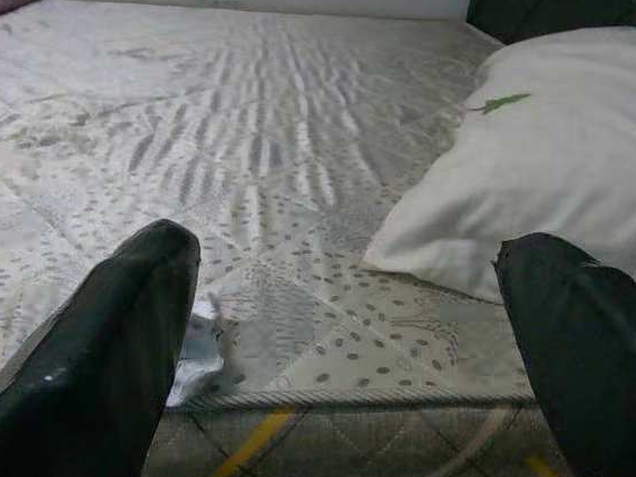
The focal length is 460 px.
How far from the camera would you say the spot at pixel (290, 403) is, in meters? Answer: 0.290 meters
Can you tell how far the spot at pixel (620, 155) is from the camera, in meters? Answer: 0.327 meters
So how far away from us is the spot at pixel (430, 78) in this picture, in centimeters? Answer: 90.6 centimeters
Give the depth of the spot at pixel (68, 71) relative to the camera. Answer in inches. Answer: 30.6 inches
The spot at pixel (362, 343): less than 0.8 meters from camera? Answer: yep
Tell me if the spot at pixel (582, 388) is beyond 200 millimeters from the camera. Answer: nope
